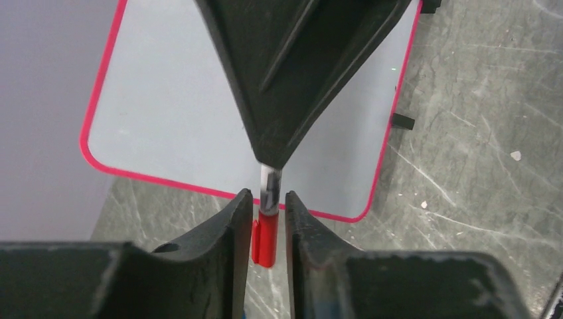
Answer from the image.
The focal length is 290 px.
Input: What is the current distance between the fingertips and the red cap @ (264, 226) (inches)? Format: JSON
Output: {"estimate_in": 0.7}
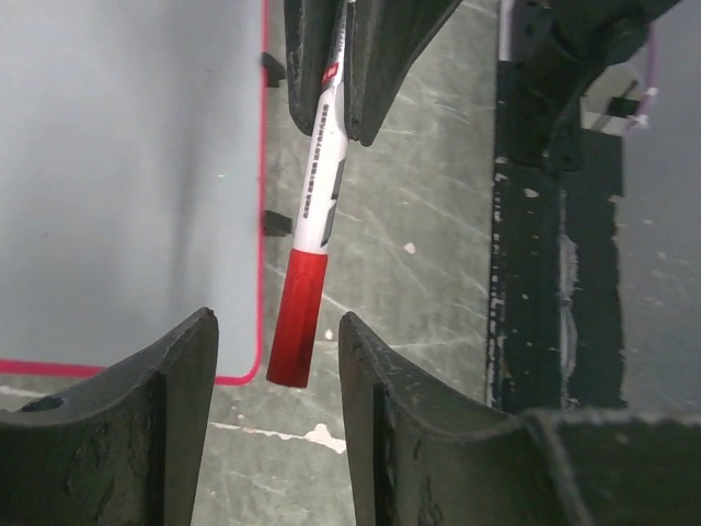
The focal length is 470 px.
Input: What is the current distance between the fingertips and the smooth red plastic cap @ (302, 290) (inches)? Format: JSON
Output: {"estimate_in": 0.9}
